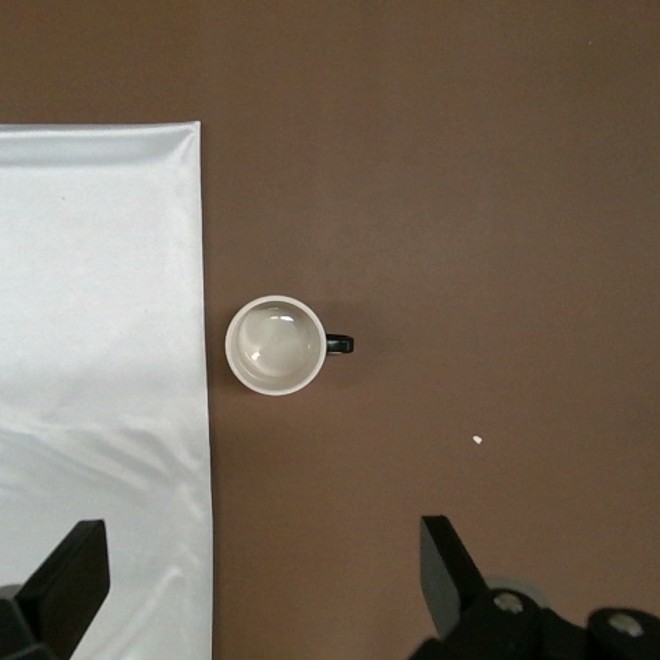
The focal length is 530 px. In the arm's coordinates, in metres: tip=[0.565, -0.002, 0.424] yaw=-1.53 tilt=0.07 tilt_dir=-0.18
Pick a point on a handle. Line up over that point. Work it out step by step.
Handle: at (338, 343)
Spot straight below the gripper: (280, 369)
Error right in the image ≈ 0.061 m
Error up in the image ≈ 0.030 m
Image right, in the arm's axes = (cos(yaw), sin(yaw)) = (cos(-1.53), sin(-1.53)) = (0.041, -0.999)
Image up, in the arm's axes = (-sin(yaw), cos(yaw)) = (0.999, 0.041)
Move = error right × image right + error up × image up = 0.061 × (0.041, -0.999) + 0.030 × (0.999, 0.041) = (0.032, -0.060) m
New position = tip + move = (0.565, -0.002) + (0.032, -0.060) = (0.597, -0.062) m
Distance to move = √(0.032² + (-0.060)²) = 0.068 m
Lined up already (within 0.02 m)? 0.068 ≥ 0.02, so no
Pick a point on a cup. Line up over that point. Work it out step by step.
Cup: at (279, 344)
Spot straight below the gripper: (280, 369)
Error right in the image ≈ -0.001 m
Error up in the image ≈ 0.027 m
Image right, in the arm's axes = (cos(yaw), sin(yaw)) = (cos(-1.53), sin(-1.53)) = (0.041, -0.999)
Image up, in the arm's axes = (-sin(yaw), cos(yaw)) = (0.999, 0.041)
Move = error right × image right + error up × image up = -0.001 × (0.041, -0.999) + 0.027 × (0.999, 0.041) = (0.027, 0.002) m
New position = tip + move = (0.565, -0.002) + (0.027, 0.002) = (0.592, 0.000) m
Distance to move = √(0.027² + 0.002²) = 0.027 m
Lined up already (within 0.02 m)? 0.027 ≥ 0.02, so no
